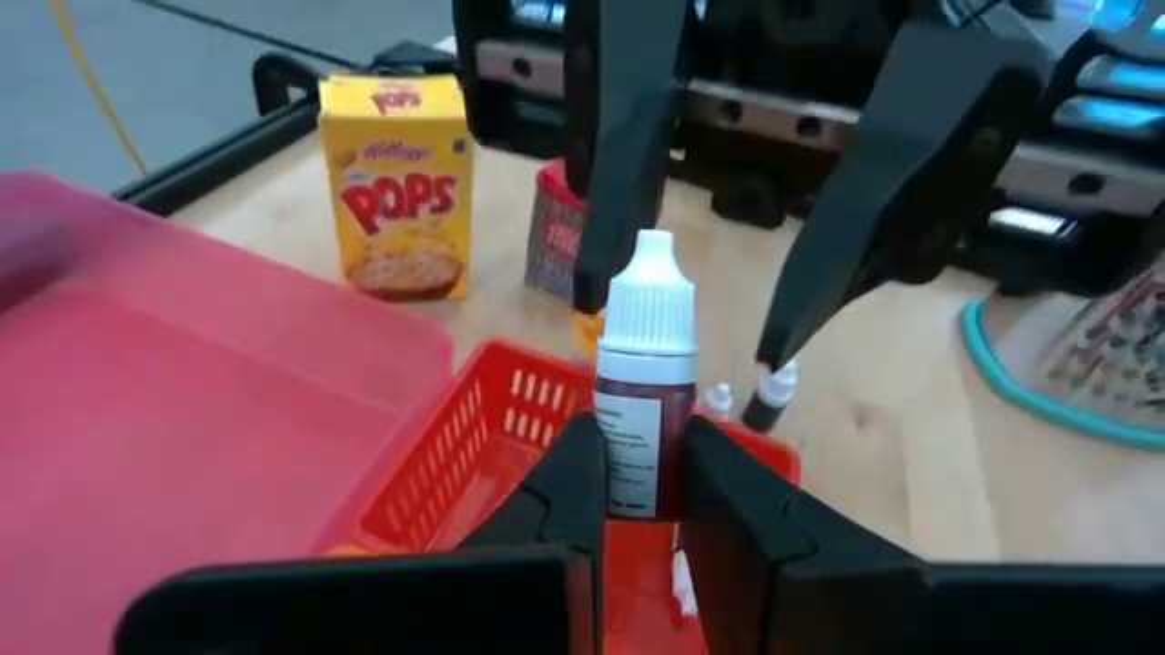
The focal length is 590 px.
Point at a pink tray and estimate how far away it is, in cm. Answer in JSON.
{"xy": [215, 382], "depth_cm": 29.7}
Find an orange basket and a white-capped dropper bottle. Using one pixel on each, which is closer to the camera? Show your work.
Orange basket: at (492, 426), depth ≈ 29.0 cm
White-capped dropper bottle: at (645, 382), depth ≈ 9.4 cm
Comparison: 9.4 < 29.0
Closer: white-capped dropper bottle
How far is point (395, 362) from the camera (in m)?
0.28
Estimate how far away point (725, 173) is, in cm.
16.7
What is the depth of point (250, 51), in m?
2.47
